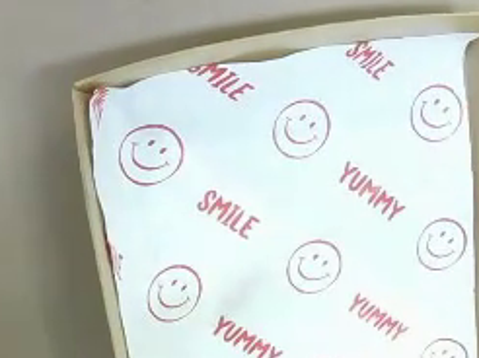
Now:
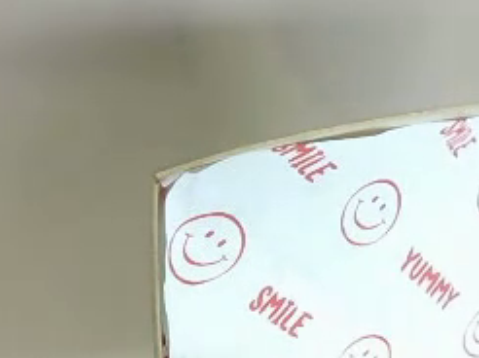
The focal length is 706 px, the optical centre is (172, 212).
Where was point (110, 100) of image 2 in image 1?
out of view
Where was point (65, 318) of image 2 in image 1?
[72, 59]
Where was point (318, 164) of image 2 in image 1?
moved
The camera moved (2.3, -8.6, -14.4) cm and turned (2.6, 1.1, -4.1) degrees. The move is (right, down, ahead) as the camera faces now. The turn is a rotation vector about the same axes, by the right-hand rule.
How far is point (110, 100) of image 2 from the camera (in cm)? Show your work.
Match in image 1: out of view, so can't triangulate
Depth ≈ 31.0 cm
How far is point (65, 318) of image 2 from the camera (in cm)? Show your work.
Match in image 1: (72, 59)
Lens distortion: small
Corrected for the turn = (72, 59) rotated by (-2.6, -1.1, 4.1) degrees = (69, 85)
Disparity in y = 85 - 318 = -233 px
Pixels from centre = 85 - 212 = -127 px
Depth = (focal length × move down - pixels from centre × move ahead) / disparity = (706 × (-8.6) - (-127) × (-14.4)) / (-233) = (-6071.6 - 1828.8) / (-233) = -7900.4 / (-233) = 33.9 cm
